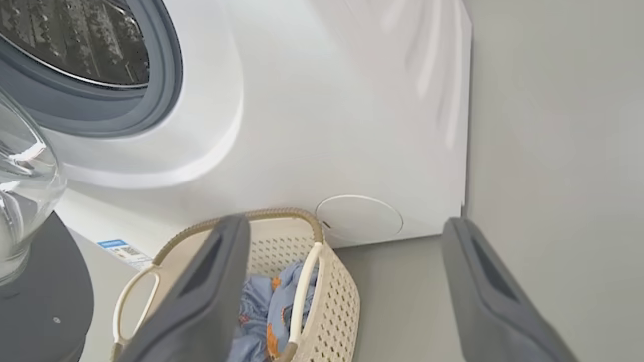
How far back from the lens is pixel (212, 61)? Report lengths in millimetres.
roughly 481 mm
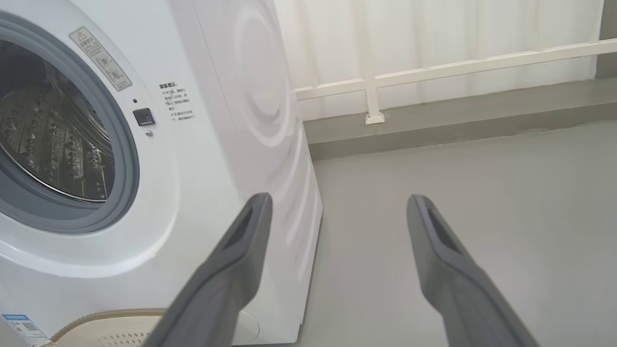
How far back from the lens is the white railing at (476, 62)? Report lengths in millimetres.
roughly 1191 mm
